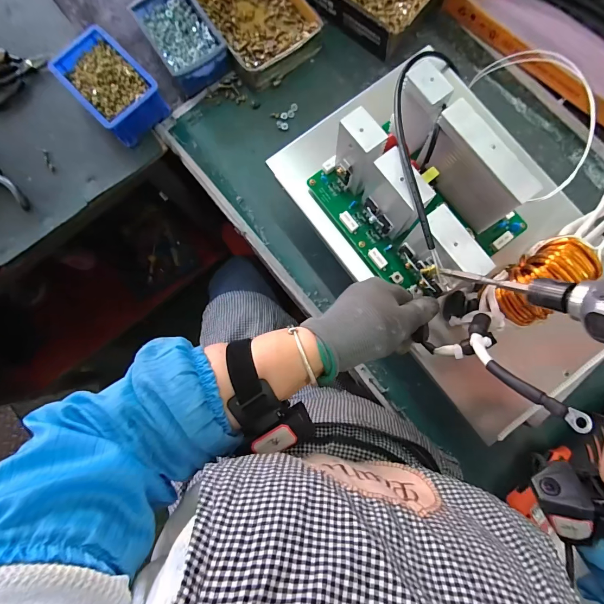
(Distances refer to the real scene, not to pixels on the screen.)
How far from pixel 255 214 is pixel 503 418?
1.396 ft

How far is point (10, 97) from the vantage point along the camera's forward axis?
560 mm

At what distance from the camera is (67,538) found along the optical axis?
17.9cm

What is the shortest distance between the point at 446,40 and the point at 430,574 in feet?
2.233

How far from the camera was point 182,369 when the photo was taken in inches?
9.93

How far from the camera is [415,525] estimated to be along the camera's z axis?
0.206 metres

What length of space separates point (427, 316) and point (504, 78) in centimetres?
44.2

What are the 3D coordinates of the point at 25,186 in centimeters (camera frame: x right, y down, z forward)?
(-42.9, -18.0, 53.9)

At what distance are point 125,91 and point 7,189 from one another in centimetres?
24.1

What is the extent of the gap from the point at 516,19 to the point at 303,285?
537 mm

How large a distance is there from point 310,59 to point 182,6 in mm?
211

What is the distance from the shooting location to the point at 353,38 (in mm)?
534

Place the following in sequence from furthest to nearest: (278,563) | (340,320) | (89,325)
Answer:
(89,325) → (340,320) → (278,563)

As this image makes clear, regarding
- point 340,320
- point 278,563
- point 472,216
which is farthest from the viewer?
point 472,216

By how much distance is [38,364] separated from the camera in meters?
1.098

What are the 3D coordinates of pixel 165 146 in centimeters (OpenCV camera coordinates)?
(-21.6, -24.8, 54.3)

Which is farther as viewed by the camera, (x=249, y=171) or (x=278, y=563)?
(x=249, y=171)

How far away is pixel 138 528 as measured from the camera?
215 mm

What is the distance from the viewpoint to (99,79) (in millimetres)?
500

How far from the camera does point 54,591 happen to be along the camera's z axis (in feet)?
0.501

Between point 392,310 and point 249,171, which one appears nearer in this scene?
point 392,310

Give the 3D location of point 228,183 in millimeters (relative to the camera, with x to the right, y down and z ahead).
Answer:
(-111, -183, 520)

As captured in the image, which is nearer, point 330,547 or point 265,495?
point 330,547
